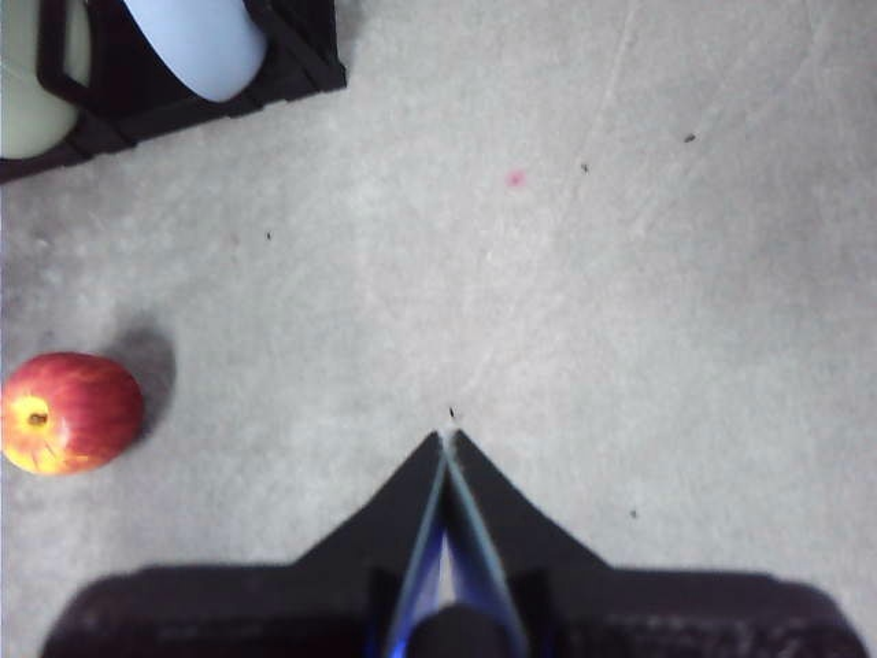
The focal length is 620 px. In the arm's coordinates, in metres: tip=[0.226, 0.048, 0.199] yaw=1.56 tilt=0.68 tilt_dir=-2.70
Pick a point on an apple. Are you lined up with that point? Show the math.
Apple: at (69, 413)
Going straight down, the gripper lands at: (571, 462)
Error right in the picture ≈ -0.269 m
Error up in the picture ≈ 0.023 m
Picture right, in the arm's axes = (cos(yaw), sin(yaw)) = (cos(1.56), sin(1.56)) = (0.011, 1.000)
Picture up, in the arm's axes = (-sin(yaw), cos(yaw)) = (-1.000, 0.011)
Move = error right × picture right + error up × picture up = -0.269 × (0.011, 1.000) + 0.023 × (-1.000, 0.011) = (-0.026, -0.269) m
Target = tip + move = (0.226, 0.048) + (-0.026, -0.269) = (0.200, -0.221) m
Distance to move = √((-0.026)² + (-0.269)²) = 0.270 m
Lined up (within 0.02 m)? 0.270 ≥ 0.02, so no
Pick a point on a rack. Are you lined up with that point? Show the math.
Rack: at (289, 70)
Going straight down, the gripper lands at: (571, 462)
Error right in the picture ≈ -0.154 m
Error up in the picture ≈ 0.227 m
Picture right, in the arm's axes = (cos(yaw), sin(yaw)) = (cos(1.56), sin(1.56)) = (0.011, 1.000)
Picture up, in the arm's axes = (-sin(yaw), cos(yaw)) = (-1.000, 0.011)
Move = error right × picture right + error up × picture up = -0.154 × (0.011, 1.000) + 0.227 × (-1.000, 0.011) = (-0.229, -0.152) m
Target = tip + move = (0.226, 0.048) + (-0.229, -0.152) = (-0.003, -0.104) m
Distance to move = √((-0.229)² + (-0.152)²) = 0.275 m
Lined up (within 0.02 m)? 0.275 ≥ 0.02, so no
